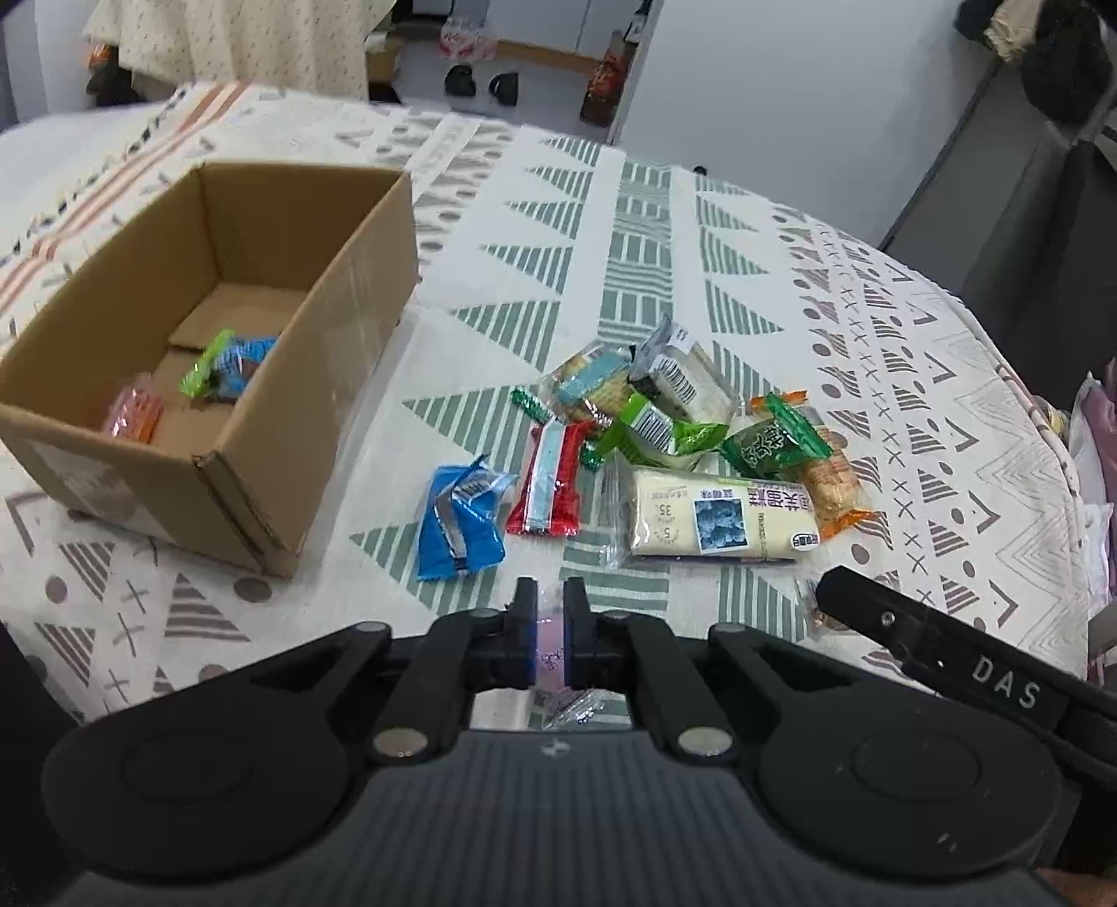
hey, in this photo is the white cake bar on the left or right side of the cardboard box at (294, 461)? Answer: Right
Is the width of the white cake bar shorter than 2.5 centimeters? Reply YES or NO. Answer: NO
